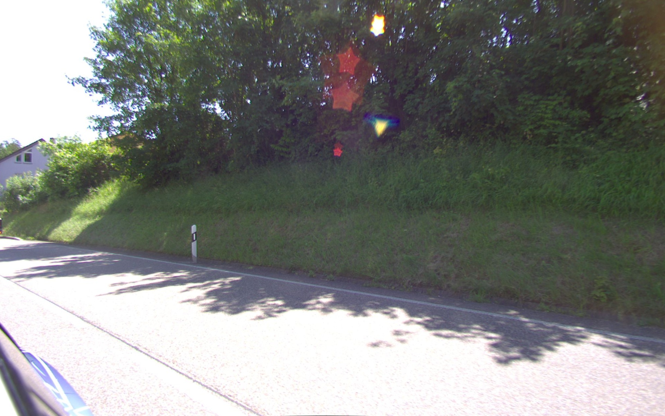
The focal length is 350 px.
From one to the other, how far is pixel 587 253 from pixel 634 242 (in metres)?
0.67

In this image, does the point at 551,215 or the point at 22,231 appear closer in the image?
the point at 551,215

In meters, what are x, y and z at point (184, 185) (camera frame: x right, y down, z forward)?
(-7.28, -1.06, 17.63)

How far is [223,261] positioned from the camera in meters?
10.4

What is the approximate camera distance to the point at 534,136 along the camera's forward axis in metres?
8.97

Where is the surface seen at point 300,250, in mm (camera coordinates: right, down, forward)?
(-692, 1116, 9067)

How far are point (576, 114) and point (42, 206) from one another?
31239mm

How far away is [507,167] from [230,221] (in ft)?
28.8

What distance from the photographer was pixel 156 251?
12831mm

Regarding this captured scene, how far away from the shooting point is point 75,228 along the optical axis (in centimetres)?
1881

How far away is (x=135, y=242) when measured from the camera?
1412 centimetres

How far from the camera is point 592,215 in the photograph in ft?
20.5

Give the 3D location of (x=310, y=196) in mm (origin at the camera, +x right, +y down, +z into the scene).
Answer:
(-522, -315, 10656)

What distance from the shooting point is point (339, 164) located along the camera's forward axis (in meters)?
12.1

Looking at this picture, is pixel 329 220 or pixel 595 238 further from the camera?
pixel 329 220

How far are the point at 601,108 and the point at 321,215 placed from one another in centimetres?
781

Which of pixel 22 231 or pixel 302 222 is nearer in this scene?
pixel 302 222

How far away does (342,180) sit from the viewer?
1065 centimetres

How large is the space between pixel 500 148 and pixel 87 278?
33.9ft

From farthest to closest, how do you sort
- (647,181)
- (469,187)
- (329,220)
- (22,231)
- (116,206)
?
(22,231), (116,206), (329,220), (469,187), (647,181)

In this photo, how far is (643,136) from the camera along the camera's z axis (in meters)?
7.17

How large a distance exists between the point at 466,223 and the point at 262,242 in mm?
5704

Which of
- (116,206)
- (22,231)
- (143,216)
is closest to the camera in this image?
(143,216)
